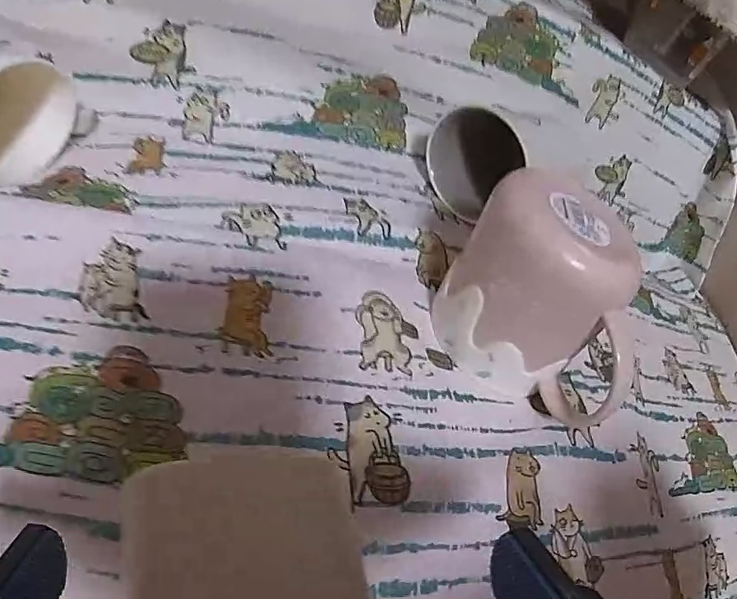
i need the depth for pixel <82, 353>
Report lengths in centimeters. 19.1
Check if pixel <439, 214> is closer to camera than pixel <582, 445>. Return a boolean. false
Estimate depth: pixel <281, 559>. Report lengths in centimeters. 10.7
